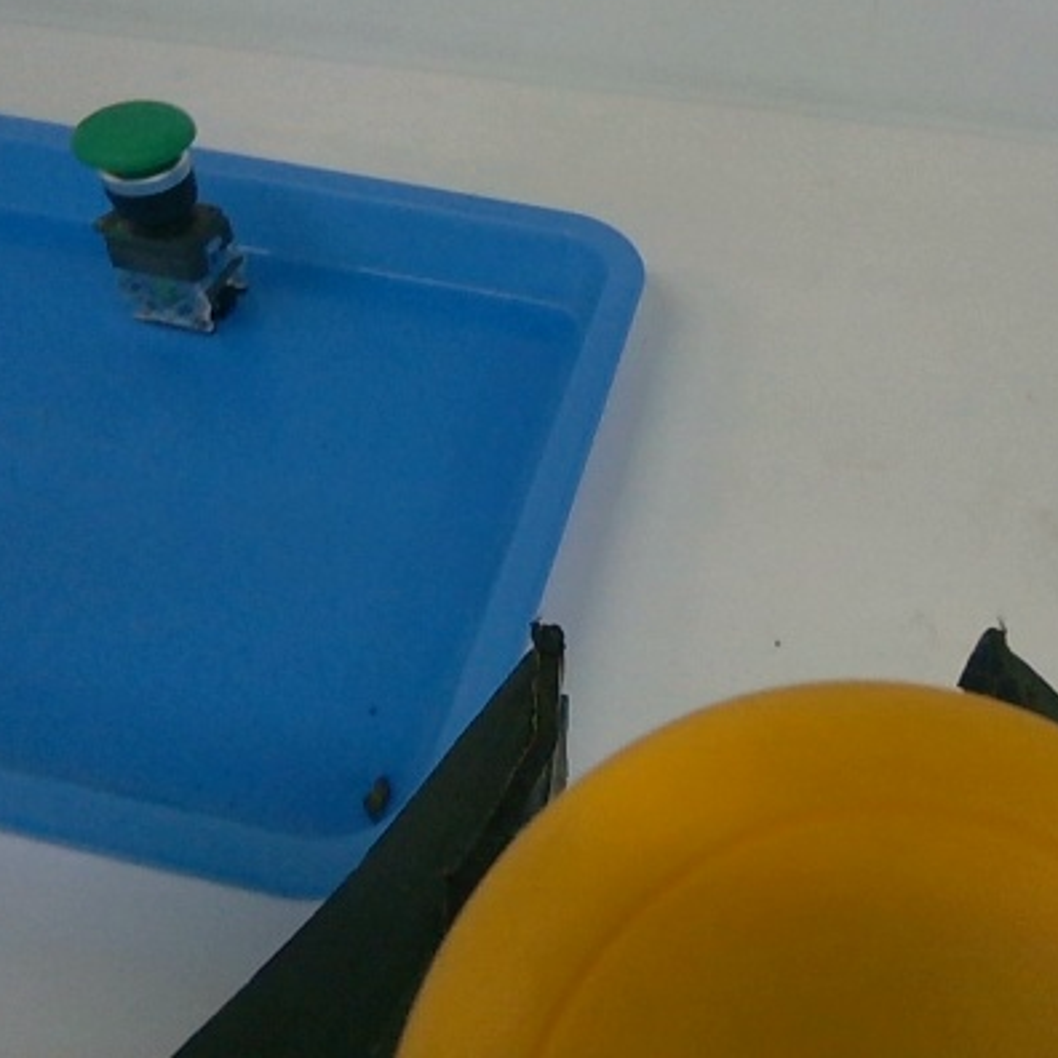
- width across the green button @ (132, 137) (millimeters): 38
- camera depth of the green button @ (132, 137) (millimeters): 342
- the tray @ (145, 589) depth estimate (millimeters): 313
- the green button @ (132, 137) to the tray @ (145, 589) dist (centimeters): 14.5
